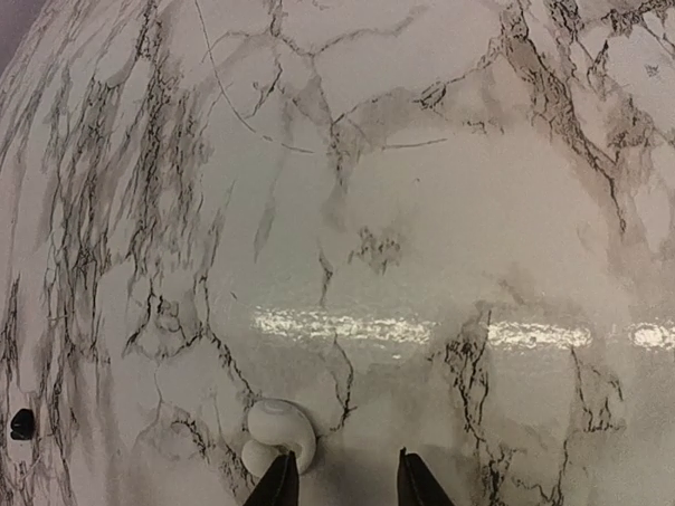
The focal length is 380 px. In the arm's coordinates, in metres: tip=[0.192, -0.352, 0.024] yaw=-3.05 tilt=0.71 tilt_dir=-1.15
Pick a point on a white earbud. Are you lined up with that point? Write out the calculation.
White earbud: at (276, 423)
Spot straight below the gripper: (360, 459)
Offset right in the picture ≈ -0.026 m
Offset up in the picture ≈ 0.011 m
Picture right, in the arm's axes = (cos(yaw), sin(yaw)) = (cos(-3.05), sin(-3.05)) = (-0.996, -0.091)
Picture up, in the arm's axes = (-sin(yaw), cos(yaw)) = (0.091, -0.996)
Move = offset right * picture right + offset up * picture up = -0.026 * (-0.996, -0.091) + 0.011 * (0.091, -0.996) = (0.027, -0.009) m
Target = tip + move = (0.192, -0.352) + (0.027, -0.009) = (0.219, -0.361) m
Length of the move = sqrt(0.027^2 + (-0.009)^2) = 0.028 m
Lined up (within 0.02 m)? 0.028 >= 0.02, so no
